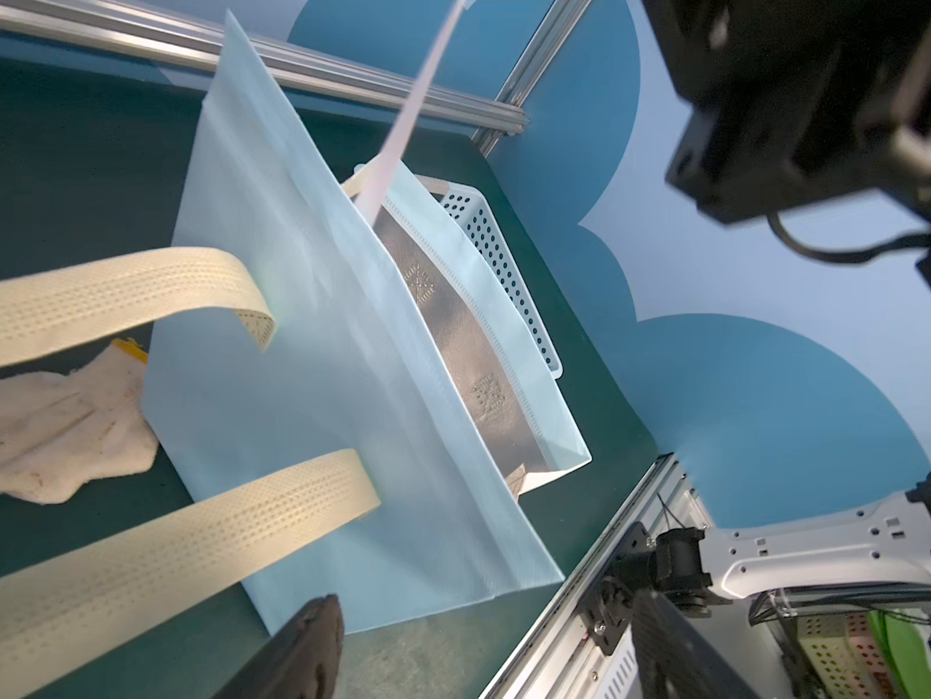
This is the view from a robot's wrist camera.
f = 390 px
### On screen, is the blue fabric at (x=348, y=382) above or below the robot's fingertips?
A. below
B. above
B

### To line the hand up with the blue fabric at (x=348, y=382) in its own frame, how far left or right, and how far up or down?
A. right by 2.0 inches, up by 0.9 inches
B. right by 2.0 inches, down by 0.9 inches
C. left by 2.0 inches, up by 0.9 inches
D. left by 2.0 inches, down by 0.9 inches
C

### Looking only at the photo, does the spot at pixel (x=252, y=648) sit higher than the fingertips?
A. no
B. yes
A

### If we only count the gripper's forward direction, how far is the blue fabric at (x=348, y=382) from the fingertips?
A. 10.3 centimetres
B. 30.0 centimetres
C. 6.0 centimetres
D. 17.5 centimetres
C

